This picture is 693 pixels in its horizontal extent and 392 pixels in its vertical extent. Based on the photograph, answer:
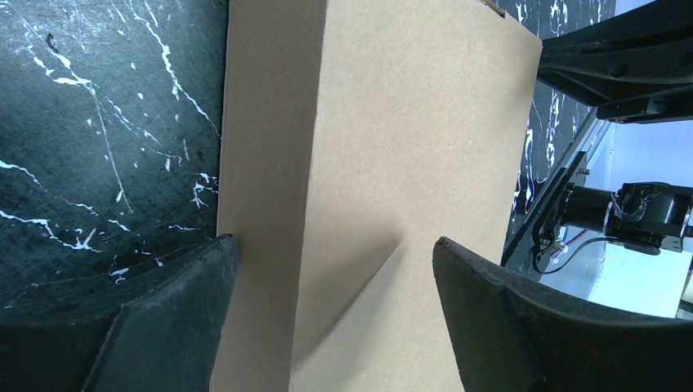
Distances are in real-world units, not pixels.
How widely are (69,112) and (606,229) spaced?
1.954ft

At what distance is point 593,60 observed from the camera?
21.7 centimetres

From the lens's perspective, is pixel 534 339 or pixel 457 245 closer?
pixel 534 339

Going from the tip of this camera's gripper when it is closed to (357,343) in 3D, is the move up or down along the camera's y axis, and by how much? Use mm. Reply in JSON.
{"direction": "down", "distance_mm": 44}

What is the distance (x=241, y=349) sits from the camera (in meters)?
0.145

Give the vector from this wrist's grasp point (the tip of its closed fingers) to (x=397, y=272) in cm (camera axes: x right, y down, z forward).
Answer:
(2.9, 1.6, 1.2)

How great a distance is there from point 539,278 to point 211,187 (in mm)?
560

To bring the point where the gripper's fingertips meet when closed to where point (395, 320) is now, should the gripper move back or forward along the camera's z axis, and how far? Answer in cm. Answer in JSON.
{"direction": "forward", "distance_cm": 1.9}

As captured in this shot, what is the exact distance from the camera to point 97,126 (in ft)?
0.409

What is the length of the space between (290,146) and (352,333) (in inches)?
3.23

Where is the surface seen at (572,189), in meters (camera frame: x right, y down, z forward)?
(0.349, -0.015, 0.525)

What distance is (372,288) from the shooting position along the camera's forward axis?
0.151m

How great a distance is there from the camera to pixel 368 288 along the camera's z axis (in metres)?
0.149

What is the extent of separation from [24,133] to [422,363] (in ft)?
0.671

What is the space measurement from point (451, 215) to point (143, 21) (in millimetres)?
161

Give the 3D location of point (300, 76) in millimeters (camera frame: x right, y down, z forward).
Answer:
(-13, -41, 116)

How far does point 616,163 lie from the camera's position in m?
0.740

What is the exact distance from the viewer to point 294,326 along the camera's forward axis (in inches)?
4.86

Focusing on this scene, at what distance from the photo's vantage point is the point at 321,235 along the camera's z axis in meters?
0.125

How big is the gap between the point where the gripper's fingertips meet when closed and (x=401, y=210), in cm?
3.2

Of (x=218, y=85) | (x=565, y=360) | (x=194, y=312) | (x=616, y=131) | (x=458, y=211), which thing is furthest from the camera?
(x=616, y=131)

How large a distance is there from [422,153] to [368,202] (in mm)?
37

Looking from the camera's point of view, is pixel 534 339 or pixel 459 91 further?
pixel 459 91

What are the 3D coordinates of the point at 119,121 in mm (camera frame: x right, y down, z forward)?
(-81, -29, 129)

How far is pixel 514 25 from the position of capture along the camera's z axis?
0.635ft

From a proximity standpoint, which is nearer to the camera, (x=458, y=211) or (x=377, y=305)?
(x=377, y=305)

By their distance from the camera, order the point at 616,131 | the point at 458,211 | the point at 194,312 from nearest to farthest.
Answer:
1. the point at 194,312
2. the point at 458,211
3. the point at 616,131
